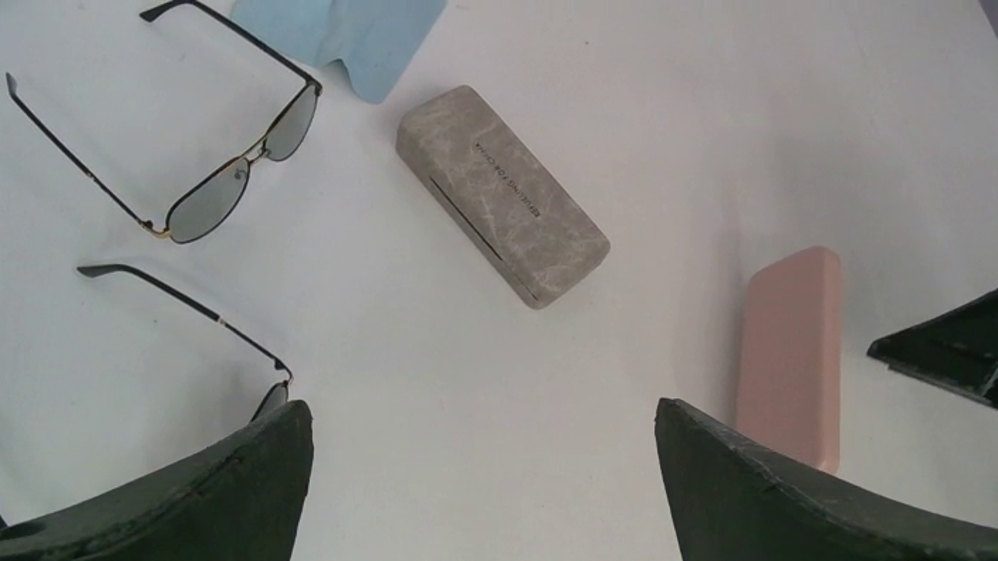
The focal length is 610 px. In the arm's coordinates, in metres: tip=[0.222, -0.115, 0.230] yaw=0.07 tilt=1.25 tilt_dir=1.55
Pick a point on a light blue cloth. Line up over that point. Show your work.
Light blue cloth: at (369, 34)
Spot straight below the gripper: (389, 505)
Error right in the image: about -0.035 m
Error up in the image: about 0.346 m
Image right, in the arm's axes = (cos(yaw), sin(yaw)) = (cos(0.07), sin(0.07)) = (0.998, 0.070)
Image up, in the arm's axes = (-sin(yaw), cos(yaw)) = (-0.070, 0.998)
Move = error right * image right + error up * image up = -0.035 * (0.998, 0.070) + 0.346 * (-0.070, 0.998) = (-0.059, 0.343) m
Goal = tip + move = (0.222, -0.115) + (-0.059, 0.343) = (0.163, 0.228) m
Length of the move = sqrt((-0.059)^2 + 0.343^2) = 0.348 m
Already lined up (within 0.02 m)? 0.348 >= 0.02, so no
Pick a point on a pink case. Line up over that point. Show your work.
Pink case: at (789, 370)
Spot straight below the gripper: (389, 505)
Error right in the image: about 0.245 m
Error up in the image: about 0.083 m
Image right, in the arm's axes = (cos(yaw), sin(yaw)) = (cos(0.07), sin(0.07)) = (0.998, 0.070)
Image up, in the arm's axes = (-sin(yaw), cos(yaw)) = (-0.070, 0.998)
Move = error right * image right + error up * image up = 0.245 * (0.998, 0.070) + 0.083 * (-0.070, 0.998) = (0.239, 0.100) m
Goal = tip + move = (0.222, -0.115) + (0.239, 0.100) = (0.461, -0.015) m
Length of the move = sqrt(0.239^2 + 0.100^2) = 0.259 m
Already lined up (within 0.02 m)? 0.259 >= 0.02, so no
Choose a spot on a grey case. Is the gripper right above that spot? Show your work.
Grey case: at (535, 233)
Spot straight below the gripper: (389, 505)
Error right in the image: about 0.082 m
Error up in the image: about 0.172 m
Image right, in the arm's axes = (cos(yaw), sin(yaw)) = (cos(0.07), sin(0.07)) = (0.998, 0.070)
Image up, in the arm's axes = (-sin(yaw), cos(yaw)) = (-0.070, 0.998)
Move = error right * image right + error up * image up = 0.082 * (0.998, 0.070) + 0.172 * (-0.070, 0.998) = (0.070, 0.177) m
Goal = tip + move = (0.222, -0.115) + (0.070, 0.177) = (0.292, 0.062) m
Length of the move = sqrt(0.070^2 + 0.177^2) = 0.190 m
Lined up (within 0.02 m)? 0.190 >= 0.02, so no
